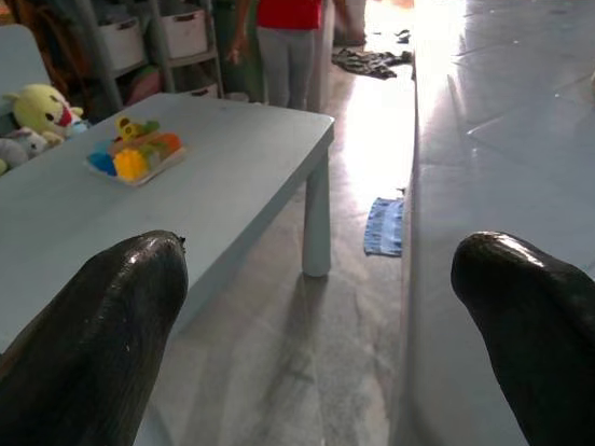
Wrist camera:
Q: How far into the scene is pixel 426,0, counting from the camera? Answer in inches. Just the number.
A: 26.7
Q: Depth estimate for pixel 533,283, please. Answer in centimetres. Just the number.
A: 7.6
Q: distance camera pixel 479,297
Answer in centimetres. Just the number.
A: 9.3
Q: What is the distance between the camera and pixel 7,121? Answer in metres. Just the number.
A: 1.033
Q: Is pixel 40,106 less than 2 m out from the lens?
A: yes
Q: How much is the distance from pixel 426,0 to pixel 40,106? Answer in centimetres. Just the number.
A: 88.3
